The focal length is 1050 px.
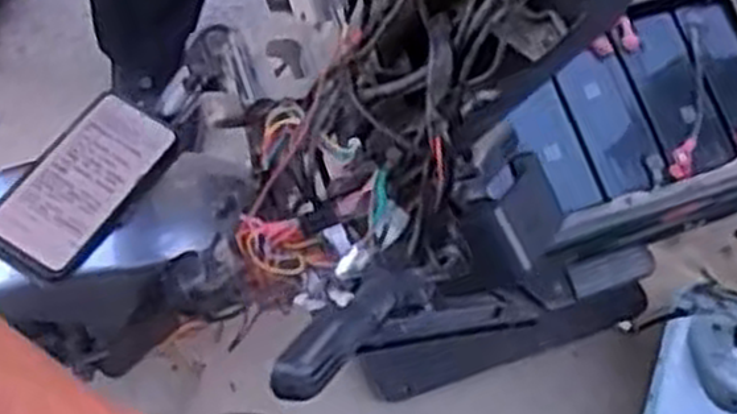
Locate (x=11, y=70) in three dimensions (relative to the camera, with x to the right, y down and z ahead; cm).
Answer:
(-44.3, -17.0, 129.0)

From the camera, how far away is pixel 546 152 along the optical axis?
38.89 inches

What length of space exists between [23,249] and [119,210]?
0.255ft

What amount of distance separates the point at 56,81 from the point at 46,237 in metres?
0.544

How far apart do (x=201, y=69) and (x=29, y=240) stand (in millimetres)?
182

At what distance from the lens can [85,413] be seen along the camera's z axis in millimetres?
469

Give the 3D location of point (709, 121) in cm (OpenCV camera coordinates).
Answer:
(33.5, -8.4, 102.6)

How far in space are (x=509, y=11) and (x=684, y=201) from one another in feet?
1.730

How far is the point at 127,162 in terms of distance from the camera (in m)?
0.823

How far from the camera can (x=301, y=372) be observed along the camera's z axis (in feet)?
1.834

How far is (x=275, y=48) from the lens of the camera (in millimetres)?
678

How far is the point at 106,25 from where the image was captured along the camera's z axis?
1.144m

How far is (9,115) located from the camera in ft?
4.078

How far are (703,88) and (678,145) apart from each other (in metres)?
0.072

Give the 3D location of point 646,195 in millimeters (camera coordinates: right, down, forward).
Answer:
(261, -11, 983)

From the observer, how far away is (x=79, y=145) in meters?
0.825

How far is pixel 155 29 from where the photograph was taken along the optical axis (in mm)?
1155
